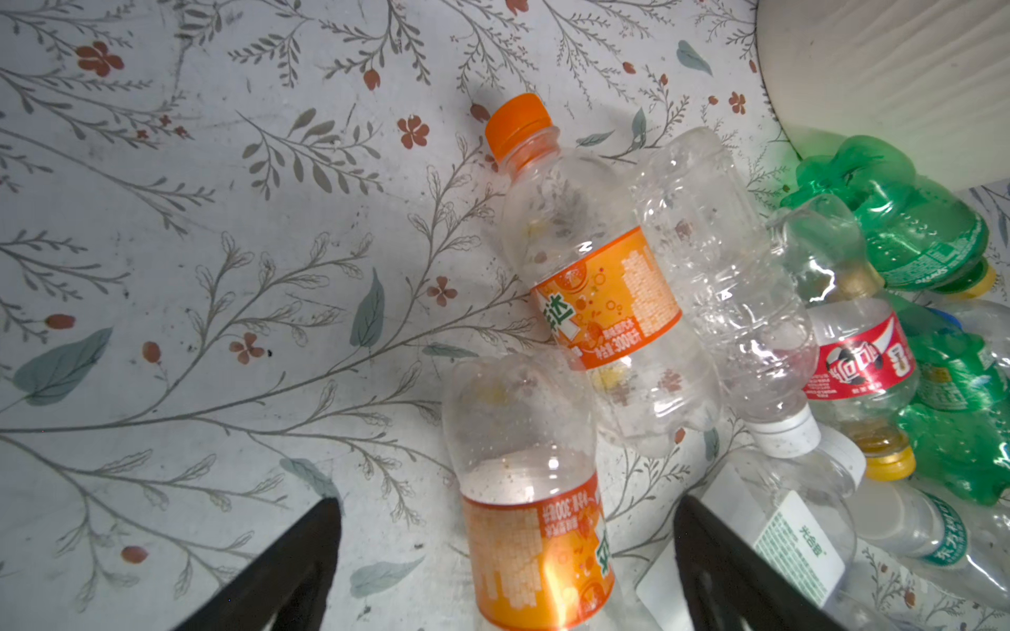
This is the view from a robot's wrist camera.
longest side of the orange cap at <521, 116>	2.8cm
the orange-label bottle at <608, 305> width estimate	5.1cm
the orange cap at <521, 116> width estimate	1.7cm
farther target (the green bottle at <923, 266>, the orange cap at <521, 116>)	the green bottle
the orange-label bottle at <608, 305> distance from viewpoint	14.5cm
